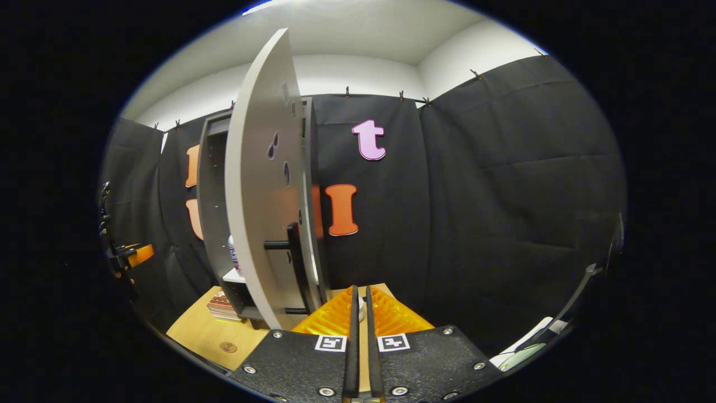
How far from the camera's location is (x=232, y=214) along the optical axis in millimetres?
95

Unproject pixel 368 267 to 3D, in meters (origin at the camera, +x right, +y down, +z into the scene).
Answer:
(0.054, 0.420, 1.017)

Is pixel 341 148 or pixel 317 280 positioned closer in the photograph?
pixel 317 280

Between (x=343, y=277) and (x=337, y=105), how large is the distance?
1.221m

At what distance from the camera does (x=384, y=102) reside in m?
1.070

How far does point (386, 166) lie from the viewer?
1.053m

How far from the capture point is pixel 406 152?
3.573 feet

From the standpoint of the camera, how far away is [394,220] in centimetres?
105.7

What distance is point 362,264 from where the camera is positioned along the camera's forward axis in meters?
1.008

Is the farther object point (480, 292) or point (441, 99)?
point (441, 99)

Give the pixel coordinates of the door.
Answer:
[258,196]

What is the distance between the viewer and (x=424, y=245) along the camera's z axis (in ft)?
3.612

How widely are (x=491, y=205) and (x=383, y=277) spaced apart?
791mm

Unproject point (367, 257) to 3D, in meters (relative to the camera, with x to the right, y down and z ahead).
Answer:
(0.046, 0.349, 1.015)

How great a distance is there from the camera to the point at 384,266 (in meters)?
1.041

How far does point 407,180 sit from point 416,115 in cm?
59.6

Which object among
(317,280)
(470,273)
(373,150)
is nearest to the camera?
(317,280)

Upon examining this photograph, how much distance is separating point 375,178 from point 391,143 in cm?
29.3
